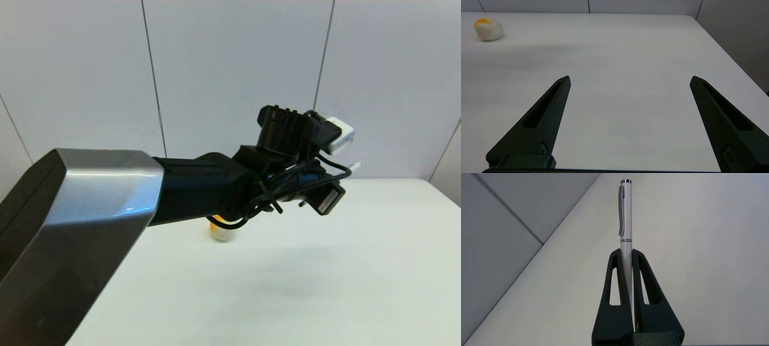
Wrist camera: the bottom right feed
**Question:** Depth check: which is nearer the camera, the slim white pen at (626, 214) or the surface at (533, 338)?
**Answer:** slim white pen at (626, 214)

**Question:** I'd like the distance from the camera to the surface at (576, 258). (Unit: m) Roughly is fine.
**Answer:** 0.34

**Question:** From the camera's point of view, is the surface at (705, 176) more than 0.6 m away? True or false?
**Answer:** False

